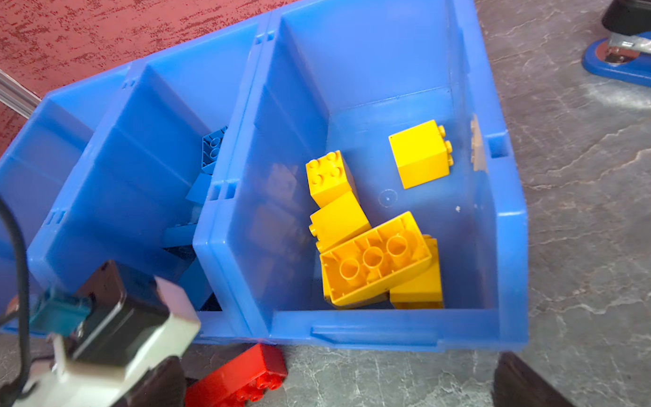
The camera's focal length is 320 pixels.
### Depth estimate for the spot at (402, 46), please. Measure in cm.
26.7

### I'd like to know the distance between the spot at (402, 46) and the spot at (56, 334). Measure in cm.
29.0

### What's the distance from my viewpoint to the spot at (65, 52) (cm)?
59.3

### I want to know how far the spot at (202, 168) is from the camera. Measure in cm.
37.2

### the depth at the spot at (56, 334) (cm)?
15.7

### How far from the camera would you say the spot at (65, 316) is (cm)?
15.1

